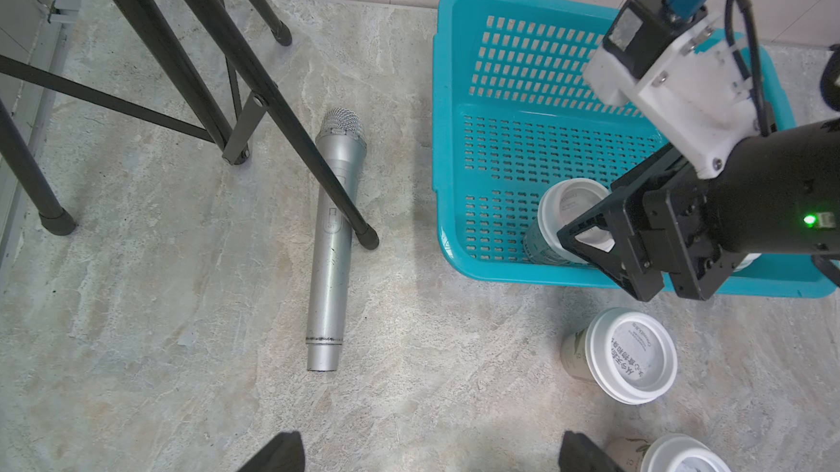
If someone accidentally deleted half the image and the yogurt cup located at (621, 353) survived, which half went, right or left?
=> left
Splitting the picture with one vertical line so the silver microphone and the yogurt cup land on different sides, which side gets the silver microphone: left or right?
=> left
